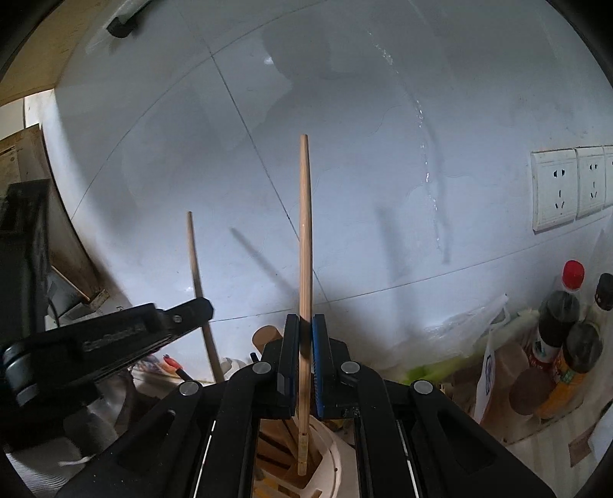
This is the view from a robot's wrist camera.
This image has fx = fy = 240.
i need the depth for the surface at (453, 382)
A rough figure will do.
=> Close to 21 centimetres.
what is distance of the light chopstick seen at (304, 268) to the camera
A rough figure will do. If it isn't there, say 'unknown'.
=> 12 centimetres.
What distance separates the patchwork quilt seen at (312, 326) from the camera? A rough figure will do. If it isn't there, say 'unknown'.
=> unknown
